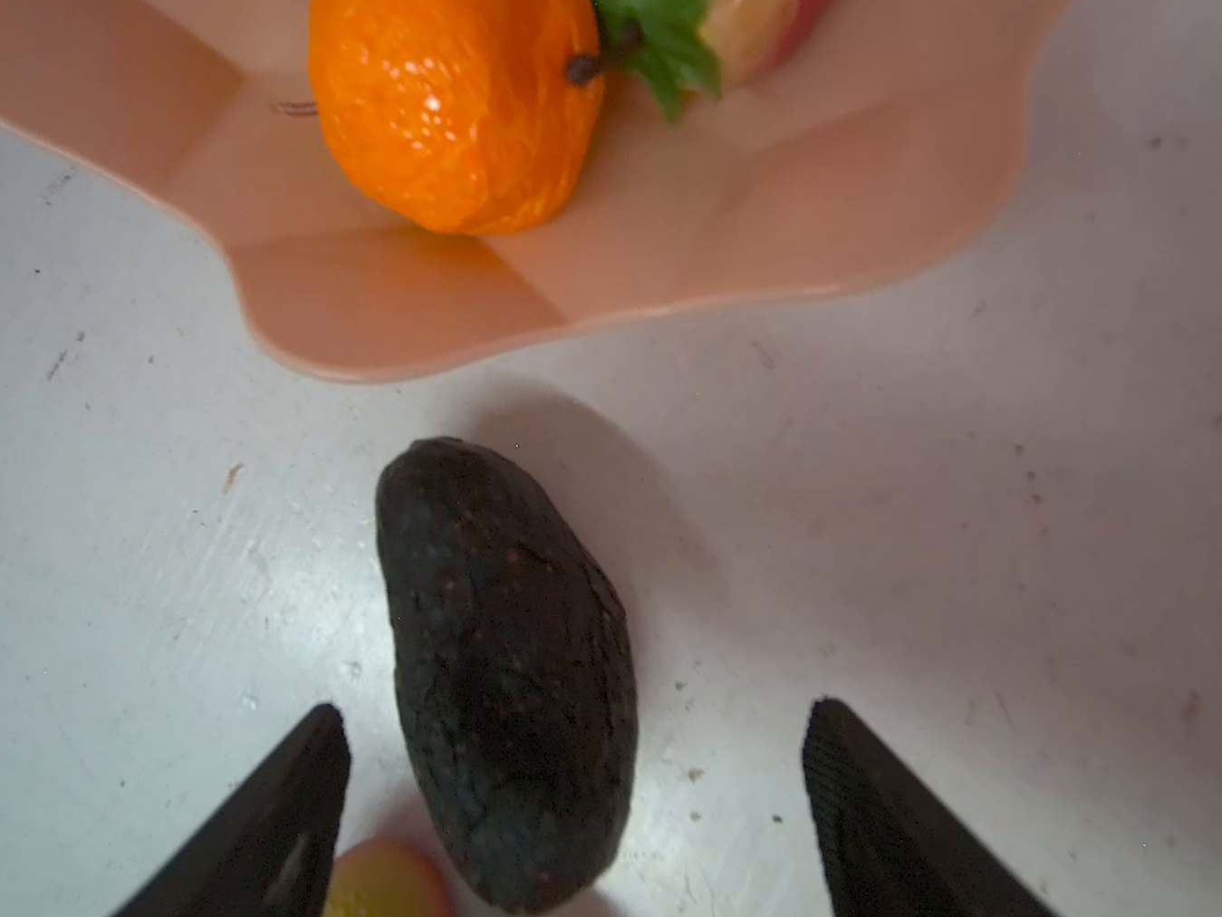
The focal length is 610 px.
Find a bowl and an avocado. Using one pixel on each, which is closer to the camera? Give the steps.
Bowl: at (115, 31), depth ≈ 14.6 cm
Avocado: at (507, 615), depth ≈ 11.9 cm
Depths: 11.9 < 14.6
Closer: avocado
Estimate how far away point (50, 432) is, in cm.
18.7
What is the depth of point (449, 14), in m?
0.102
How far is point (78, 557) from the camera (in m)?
0.184
